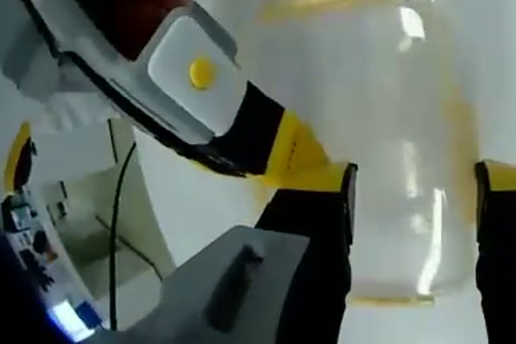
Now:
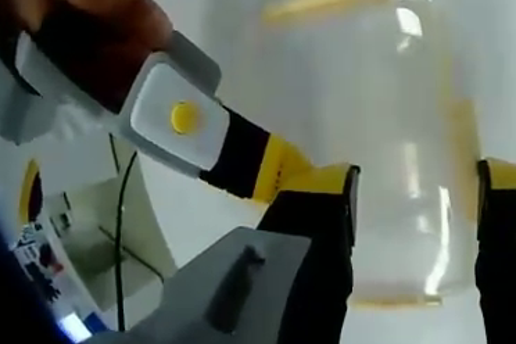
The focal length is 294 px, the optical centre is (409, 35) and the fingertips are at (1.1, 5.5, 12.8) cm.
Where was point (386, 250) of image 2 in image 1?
[384, 249]
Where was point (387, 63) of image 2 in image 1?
[389, 63]
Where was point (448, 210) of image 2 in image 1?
[442, 209]
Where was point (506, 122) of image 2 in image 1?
[507, 126]
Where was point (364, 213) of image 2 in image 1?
[362, 212]
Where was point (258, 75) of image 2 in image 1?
[267, 67]
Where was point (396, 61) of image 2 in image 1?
[397, 62]
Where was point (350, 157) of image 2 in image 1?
[349, 155]
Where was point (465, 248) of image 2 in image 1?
[461, 249]
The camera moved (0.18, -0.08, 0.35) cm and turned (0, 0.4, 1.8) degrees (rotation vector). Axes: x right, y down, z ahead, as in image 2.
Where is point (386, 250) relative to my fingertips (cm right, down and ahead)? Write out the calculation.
Match in image 1: (384, 249)
Lens distortion: too large to triangulate
Depth ≈ 18.4 cm
Right of the camera ≈ -1.8 cm
Down from the camera ≈ 16.8 cm
Offset = (right, down, depth) - fingertips = (-1.8, 16.8, 18.4) - (1.1, 5.5, 12.8) = (-2.9, 11.3, 5.6) cm
Between the fingers? no
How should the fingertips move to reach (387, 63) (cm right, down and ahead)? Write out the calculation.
Match in image 1: (389, 63)
Lens distortion: small
Without the rotation = (389, 63) rotated by (0, -0.4, -1.8) degrees = (388, 64)
Disparity in x = 388 - 387 = 1 px, too small to triangulate
Depth ≈ 19.6 cm
Right of the camera = (x - centre x) * depth / focal length = (387 - 409) * 19.6 / 294 = -1.5 cm
Down from the camera = (y - centre y) * depth / focal length = (63 - 35) * 19.6 / 294 = 1.9 cm
Offset = (right, down, depth) - fingertips = (-1.5, 1.9, 19.6) - (1.1, 5.5, 12.8) = (-2.6, -3.6, 6.8) cm
Between the fingers? no
